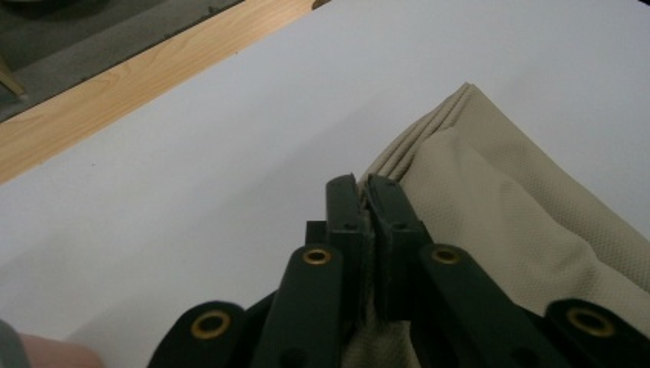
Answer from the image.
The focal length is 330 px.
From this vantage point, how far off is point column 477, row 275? 6.6 cm
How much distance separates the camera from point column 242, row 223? 25.4 cm
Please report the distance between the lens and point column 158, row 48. 37.6 cm
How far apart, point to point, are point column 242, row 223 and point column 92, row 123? 20.2 cm
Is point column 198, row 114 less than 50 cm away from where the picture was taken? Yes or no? yes
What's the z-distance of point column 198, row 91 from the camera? 31.8 cm
